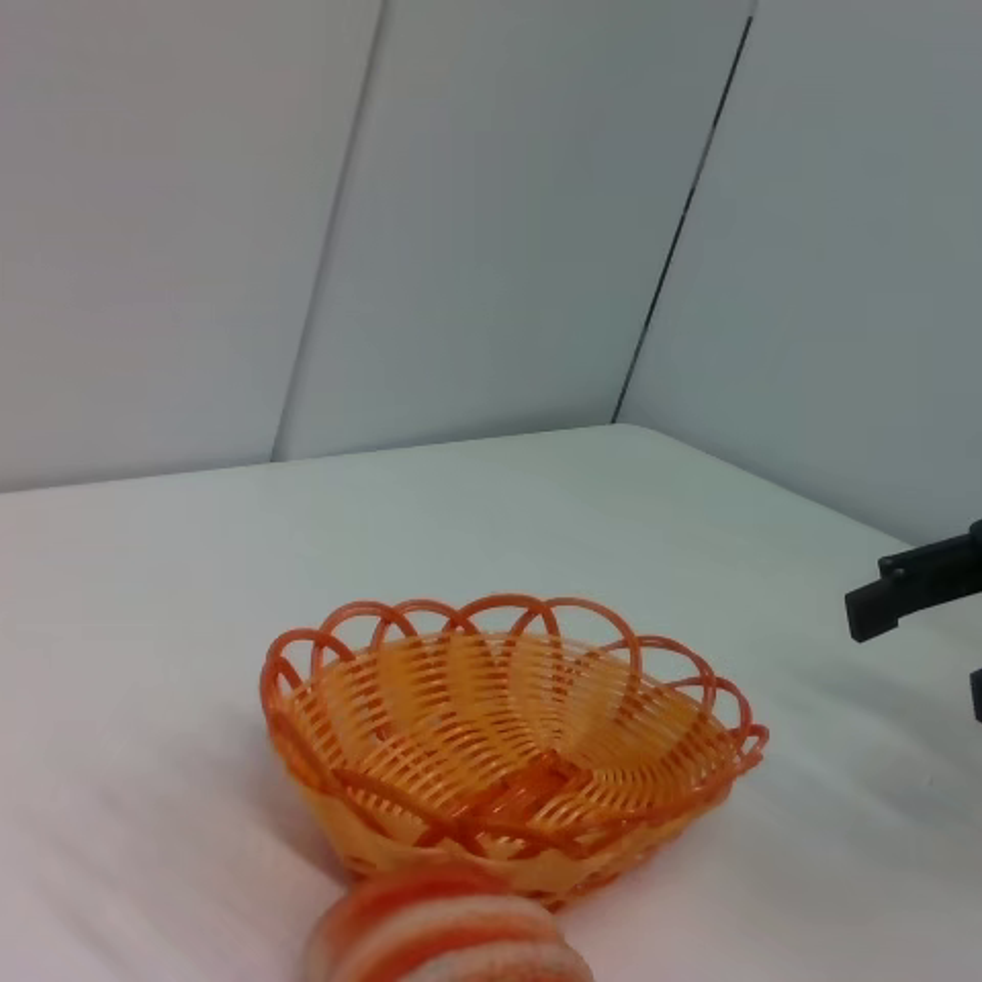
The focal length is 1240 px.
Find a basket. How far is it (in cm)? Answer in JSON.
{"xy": [510, 747], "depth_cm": 40.9}
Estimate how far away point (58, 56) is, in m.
0.435
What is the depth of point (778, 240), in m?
0.877
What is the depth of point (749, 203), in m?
0.885
